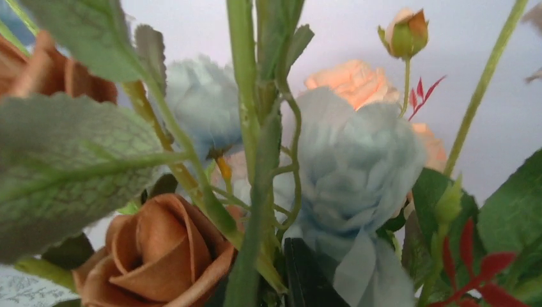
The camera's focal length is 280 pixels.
Prompt: Say the depth of point (382, 90). Give it in cm.
Response: 18.5 centimeters

Prompt: Can you tell how far point (475, 38) is from the camera? Give it in cm.
Response: 33.9 centimeters

Prompt: What depth would a depth sensor at the camera report for point (392, 89)? Give it in cm.
Response: 19.0 centimeters

Prompt: Which object lies further away from the lens, point (300, 286) or point (518, 44)?
Response: point (518, 44)

